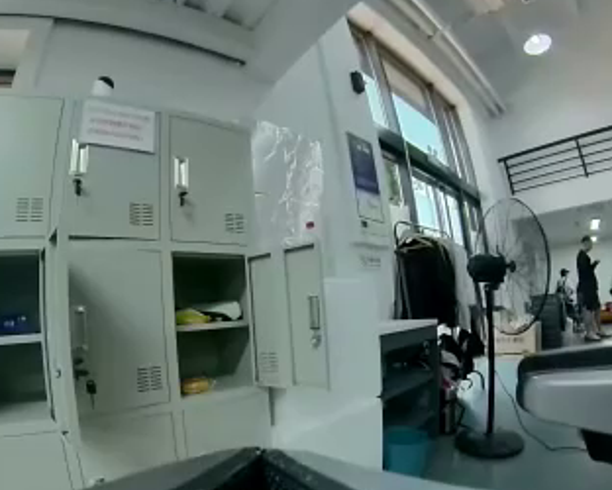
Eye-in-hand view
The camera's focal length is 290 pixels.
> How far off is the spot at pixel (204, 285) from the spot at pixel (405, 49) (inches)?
The distance of the spot at pixel (405, 49) from the spot at pixel (204, 285) is about 187.0 inches.
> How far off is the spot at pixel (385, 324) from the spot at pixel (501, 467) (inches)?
The distance of the spot at pixel (501, 467) from the spot at pixel (385, 324) is about 39.5 inches.
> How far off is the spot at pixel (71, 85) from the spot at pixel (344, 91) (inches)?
The distance of the spot at pixel (344, 91) from the spot at pixel (71, 85) is about 76.9 inches.
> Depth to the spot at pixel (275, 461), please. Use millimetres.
The spot at pixel (275, 461) is at a depth of 84 millimetres.
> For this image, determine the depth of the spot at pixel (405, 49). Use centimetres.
The depth of the spot at pixel (405, 49) is 420.1 centimetres.
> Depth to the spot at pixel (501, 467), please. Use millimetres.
The spot at pixel (501, 467) is at a depth of 1161 millimetres.
